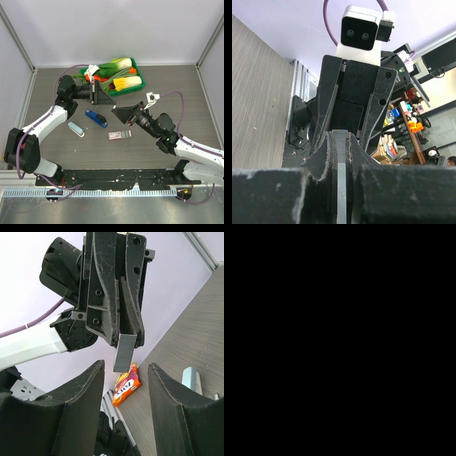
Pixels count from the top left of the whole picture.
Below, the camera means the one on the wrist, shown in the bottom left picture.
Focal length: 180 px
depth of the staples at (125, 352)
13.8 centimeters
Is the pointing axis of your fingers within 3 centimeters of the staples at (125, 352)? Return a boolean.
true
